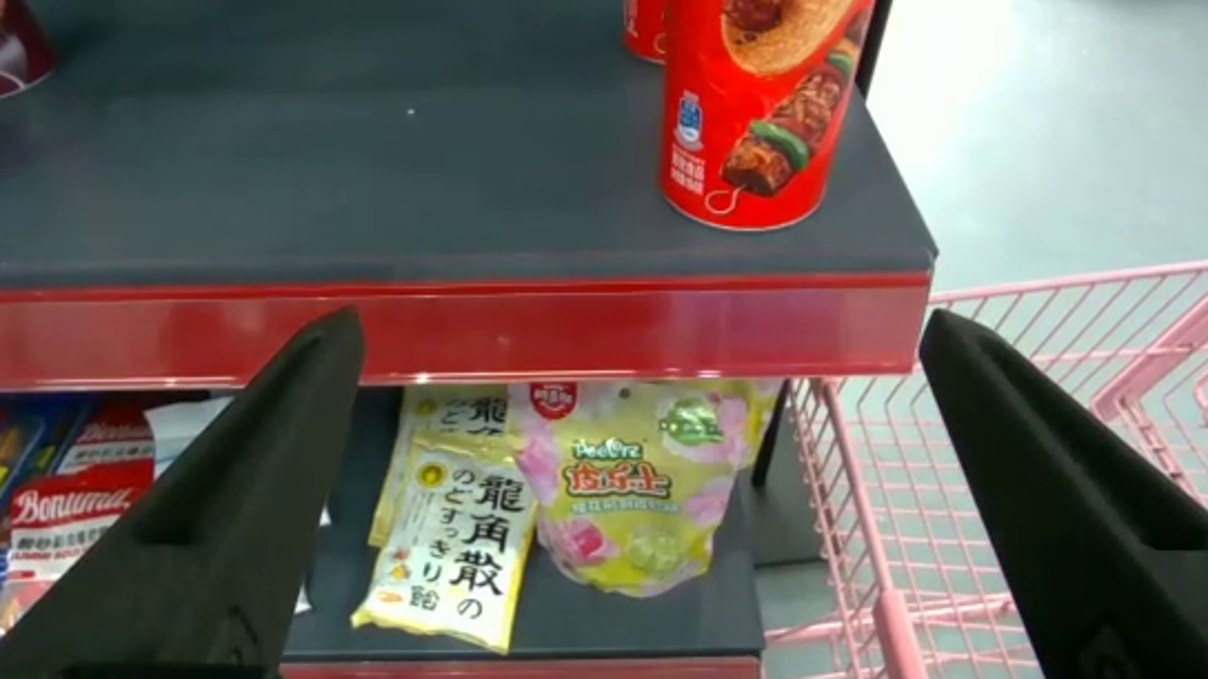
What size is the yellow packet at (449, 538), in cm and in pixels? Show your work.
Real span: about 18.1 cm
Endpoints: (430, 632), (470, 437)
Span in pixels = sqrt((470 - 430)^2 + (632 - 437)^2) = 199 px
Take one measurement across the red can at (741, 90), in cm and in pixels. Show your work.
Real span: about 6.2 cm
Endpoints: (667, 87), (846, 96)
Span in pixels = sqrt((846 - 667)^2 + (96 - 87)^2) = 179 px
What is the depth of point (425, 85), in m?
0.36
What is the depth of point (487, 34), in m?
0.40
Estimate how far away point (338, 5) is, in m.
0.43
